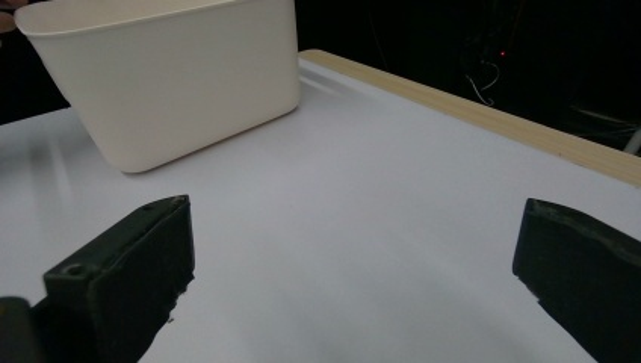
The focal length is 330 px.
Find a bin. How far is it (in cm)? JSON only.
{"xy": [165, 74], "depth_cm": 31.0}
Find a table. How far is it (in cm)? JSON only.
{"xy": [363, 197], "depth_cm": 30.6}
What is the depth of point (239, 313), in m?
0.225
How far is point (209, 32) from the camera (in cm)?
31.7
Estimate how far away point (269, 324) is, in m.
0.218
